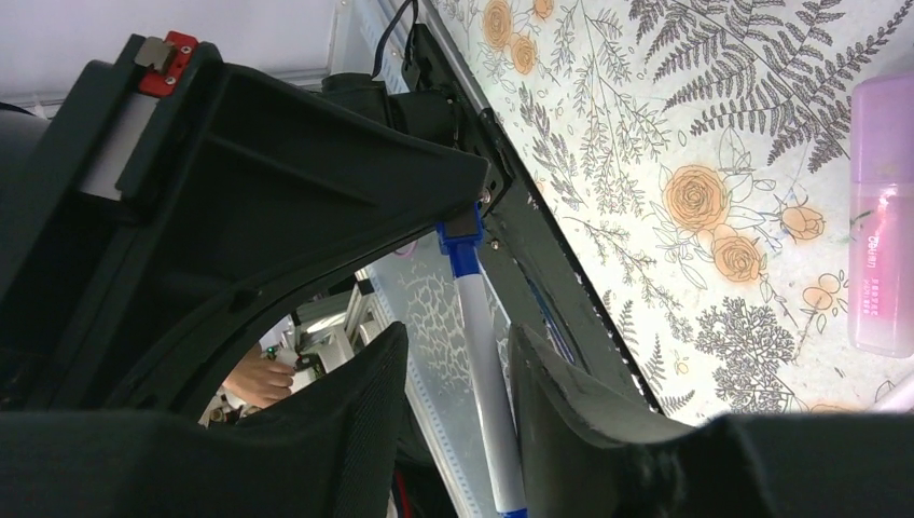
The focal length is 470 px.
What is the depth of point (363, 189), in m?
0.140
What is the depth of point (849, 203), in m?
0.198
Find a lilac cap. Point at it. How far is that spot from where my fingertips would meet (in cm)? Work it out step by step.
Where the fingertips would meet: pixel (458, 321), depth ≈ 14.9 cm
Lilac cap: pixel (884, 94), depth ≈ 17.4 cm
Ahead = object depth − fingertip depth = 17.4 − 14.9 = 2.5 cm
Right of the fingertips ≈ 16.0 cm
Down from the fingertips ≈ -8.2 cm
Straight-line distance = √(ahead² + right² + down²) = √(2.5² + 16.0² + (-8.2)²) = 18.2 cm
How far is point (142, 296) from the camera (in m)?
0.109
